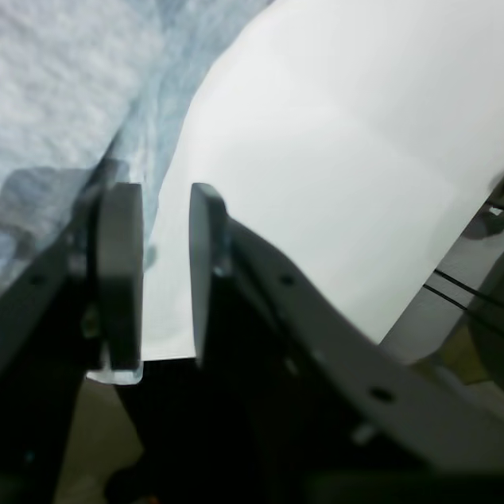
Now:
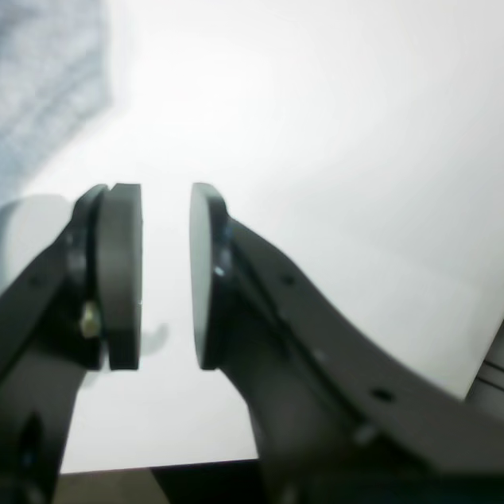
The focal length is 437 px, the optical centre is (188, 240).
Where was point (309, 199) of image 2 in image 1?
[295, 45]
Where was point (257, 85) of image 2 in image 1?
out of view
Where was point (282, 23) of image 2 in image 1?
out of view
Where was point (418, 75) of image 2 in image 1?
out of view
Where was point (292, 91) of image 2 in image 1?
out of view
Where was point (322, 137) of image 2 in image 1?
out of view
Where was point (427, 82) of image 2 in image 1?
out of view
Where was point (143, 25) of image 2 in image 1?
out of view
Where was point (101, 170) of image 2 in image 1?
out of view
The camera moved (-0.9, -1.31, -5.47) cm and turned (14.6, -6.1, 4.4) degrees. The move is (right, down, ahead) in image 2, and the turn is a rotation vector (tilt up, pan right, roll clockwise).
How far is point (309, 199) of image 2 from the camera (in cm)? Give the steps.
In image 1: (295, 45)
Lens distortion: small
With the camera's turn undone = (295, 45) rotated by (-14.6, 6.1, -4.4) degrees = (325, 155)
Parallax in y = 155 - 199 = -44 px
Pixels from centre = 155 - 240 = -85 px
Depth = (focal length * move down - pixels from centre * move ahead) / parallax = (437 * (-1.31) - (-85) * (-5.47)) / (-44) = (-572.47 - 464.95) / (-44) = -1037.42 / (-44) = 23.6 cm
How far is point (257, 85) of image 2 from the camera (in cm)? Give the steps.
In image 1: out of view, so can't triangulate
Estimated depth: about 19.5 cm
